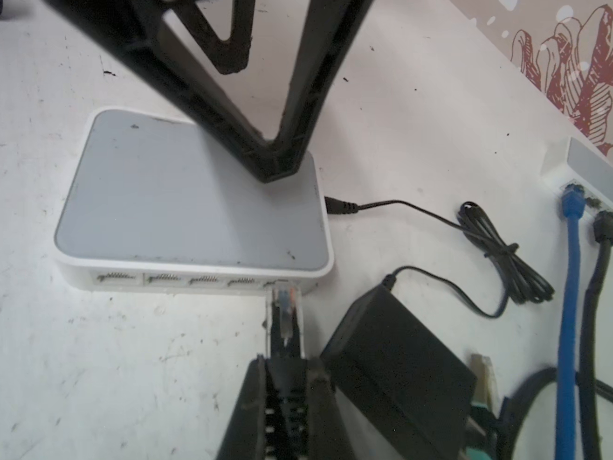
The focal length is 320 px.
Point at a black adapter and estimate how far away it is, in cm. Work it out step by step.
Position in the image: (394, 368)
Opposite edges: (364, 414), (446, 347)
Span in the image = sqrt((446 - 364)^2 + (414 - 347)^2) = 106 px
Physical span: about 4.1 cm
Depth = focal length * physical span / span in the image = 320 * 4.1 / 106 = 12.4 cm
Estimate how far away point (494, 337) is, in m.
0.167
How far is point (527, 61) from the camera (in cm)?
44.7
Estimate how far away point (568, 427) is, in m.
0.137
